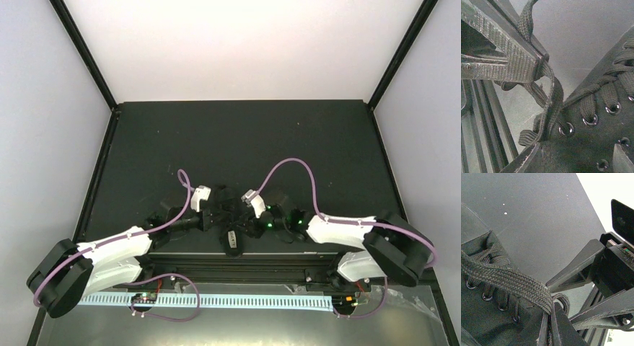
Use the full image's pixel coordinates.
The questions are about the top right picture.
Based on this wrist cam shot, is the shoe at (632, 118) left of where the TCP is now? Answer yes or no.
no

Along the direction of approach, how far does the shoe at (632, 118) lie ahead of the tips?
About 0.023 m.

